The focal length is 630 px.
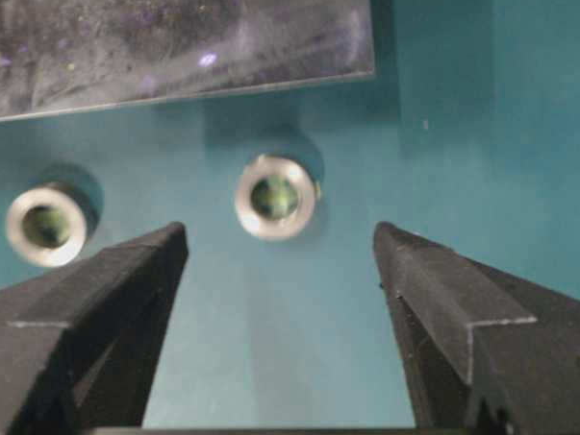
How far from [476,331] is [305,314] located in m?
0.128

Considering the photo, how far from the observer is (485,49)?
0.190 meters

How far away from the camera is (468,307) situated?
0.316ft

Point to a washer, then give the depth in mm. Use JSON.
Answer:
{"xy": [276, 197], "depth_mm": 203}

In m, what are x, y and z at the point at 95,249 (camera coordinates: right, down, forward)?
(-0.065, 0.011, 0.209)

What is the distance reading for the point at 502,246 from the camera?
207 mm

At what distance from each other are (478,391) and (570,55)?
0.453 ft

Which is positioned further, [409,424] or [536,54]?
[409,424]

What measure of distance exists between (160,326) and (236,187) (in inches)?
3.00

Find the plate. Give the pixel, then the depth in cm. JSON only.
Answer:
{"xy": [174, 39], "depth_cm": 16.6}

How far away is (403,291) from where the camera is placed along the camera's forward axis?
0.128m

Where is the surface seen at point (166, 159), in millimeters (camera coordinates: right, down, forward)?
(-39, -18, 200)

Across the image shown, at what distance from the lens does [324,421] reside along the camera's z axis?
0.226 m

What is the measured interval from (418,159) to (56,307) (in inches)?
5.23

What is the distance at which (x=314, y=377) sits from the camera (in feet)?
0.725

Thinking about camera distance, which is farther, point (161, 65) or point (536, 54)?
point (536, 54)

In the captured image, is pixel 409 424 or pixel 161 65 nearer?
pixel 161 65

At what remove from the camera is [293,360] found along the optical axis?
21.9 cm

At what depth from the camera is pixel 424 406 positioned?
0.387 feet
